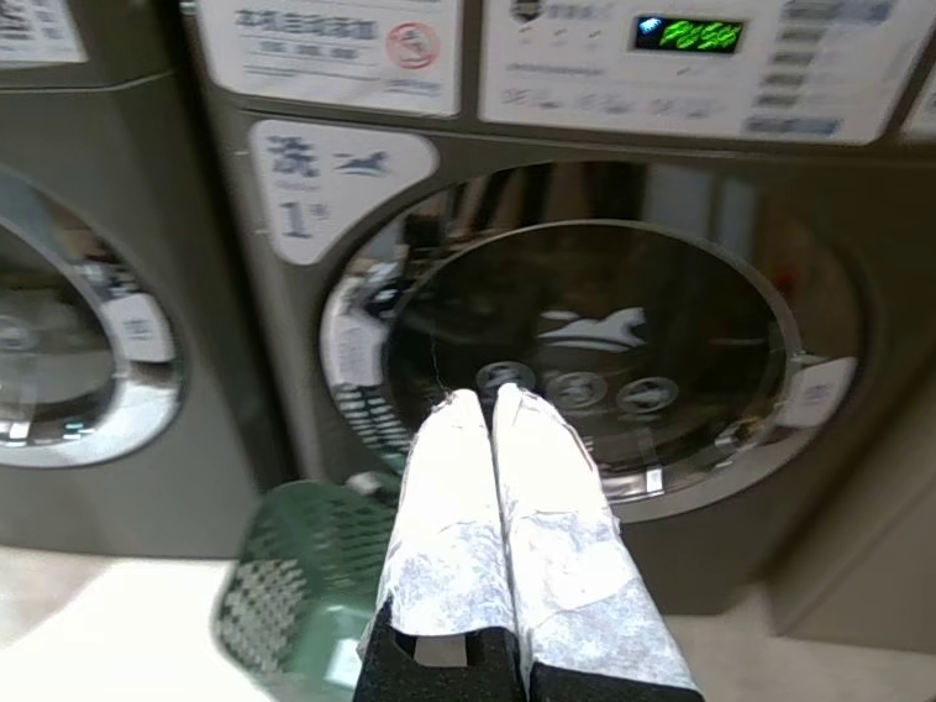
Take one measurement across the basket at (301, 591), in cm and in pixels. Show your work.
Real span: about 28.0 cm
Opposite edges: (271, 694), (333, 483)
Span in pixels = sqrt((333 - 271)^2 + (694 - 483)^2) = 220 px
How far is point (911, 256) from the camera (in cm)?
66.6
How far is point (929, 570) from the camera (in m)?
1.052
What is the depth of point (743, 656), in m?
1.252
